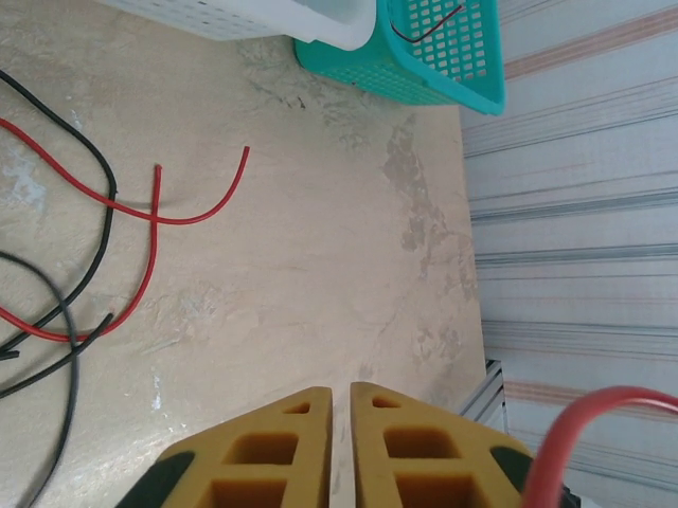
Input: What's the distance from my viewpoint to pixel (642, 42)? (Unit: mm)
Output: Around 543 mm
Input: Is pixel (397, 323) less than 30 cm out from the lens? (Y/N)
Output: N
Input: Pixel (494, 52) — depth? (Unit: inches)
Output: Around 17.7 in
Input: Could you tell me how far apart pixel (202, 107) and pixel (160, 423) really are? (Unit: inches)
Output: Around 7.9 in
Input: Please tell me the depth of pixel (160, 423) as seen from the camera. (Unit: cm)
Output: Around 23.8 cm
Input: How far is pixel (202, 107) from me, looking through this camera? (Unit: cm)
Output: Around 27.3 cm
